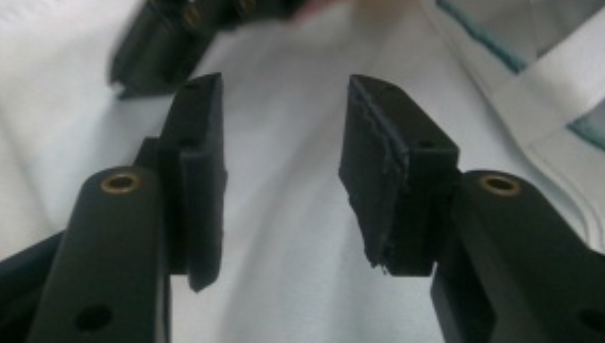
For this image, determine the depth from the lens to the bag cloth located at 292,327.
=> about 17.2 cm
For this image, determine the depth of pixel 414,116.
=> about 9.5 cm
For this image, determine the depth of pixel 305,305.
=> about 17.6 cm
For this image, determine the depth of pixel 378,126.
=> about 9.7 cm
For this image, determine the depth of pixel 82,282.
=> about 5.6 cm
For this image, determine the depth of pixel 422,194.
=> about 8.6 cm
